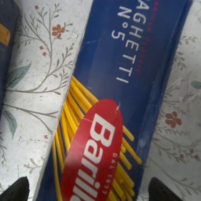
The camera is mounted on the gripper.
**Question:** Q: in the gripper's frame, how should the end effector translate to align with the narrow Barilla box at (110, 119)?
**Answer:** Right 1.4 centimetres; up 4.8 centimetres

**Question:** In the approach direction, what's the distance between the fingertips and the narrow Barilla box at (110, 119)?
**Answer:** 0.7 centimetres

